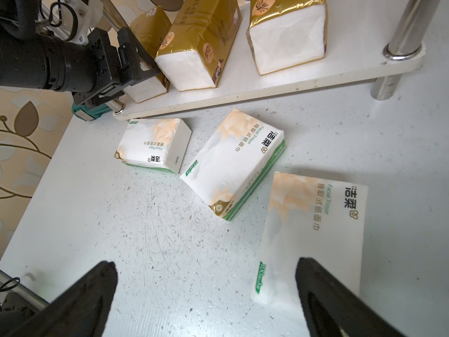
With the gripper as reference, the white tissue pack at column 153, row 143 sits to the left.
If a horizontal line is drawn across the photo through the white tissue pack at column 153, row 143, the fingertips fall below it.
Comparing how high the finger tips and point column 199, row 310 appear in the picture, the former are higher.
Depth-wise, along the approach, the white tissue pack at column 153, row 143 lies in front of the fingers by 26.0 cm.
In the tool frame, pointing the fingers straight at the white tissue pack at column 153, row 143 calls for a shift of 9.0 cm left and 3.2 cm down.
